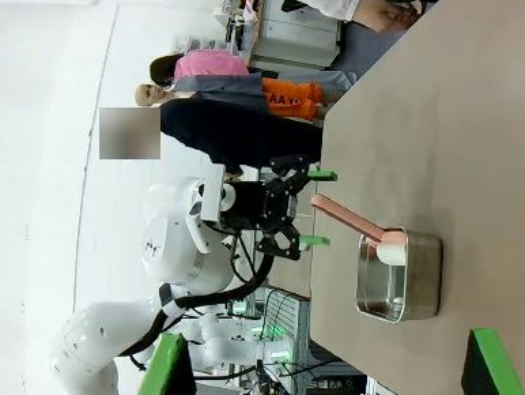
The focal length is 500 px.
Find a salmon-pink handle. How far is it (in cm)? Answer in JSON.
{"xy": [325, 204], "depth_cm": 67.9}
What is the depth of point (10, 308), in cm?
422.0
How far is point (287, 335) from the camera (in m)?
2.28
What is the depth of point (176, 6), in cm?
510.3
